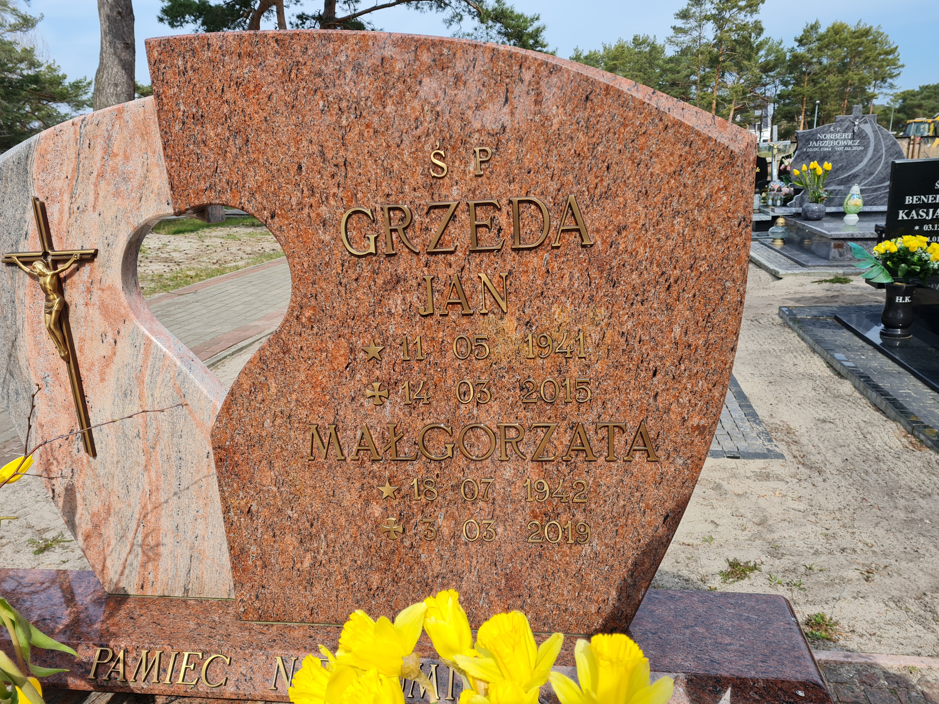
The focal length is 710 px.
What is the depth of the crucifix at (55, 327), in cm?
99.0
